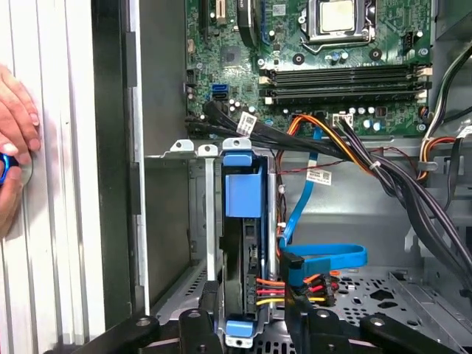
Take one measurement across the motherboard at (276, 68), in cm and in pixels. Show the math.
Actual size ≈ 23.9 cm
Edge pixels: (187, 68), (431, 68)
Size in the image = 431 - 187 = 244 px
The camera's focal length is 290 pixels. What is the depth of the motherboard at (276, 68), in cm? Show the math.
Distance = focal length · actual size / size in the image = 290 · 23.9 / 244 = 28.4 cm
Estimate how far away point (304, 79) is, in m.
0.295
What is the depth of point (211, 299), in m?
0.129
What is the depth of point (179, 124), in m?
0.294
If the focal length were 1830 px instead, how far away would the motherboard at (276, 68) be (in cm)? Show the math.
Distance = focal length · actual size / size in the image = 1830 · 23.9 / 244 = 179.2 cm
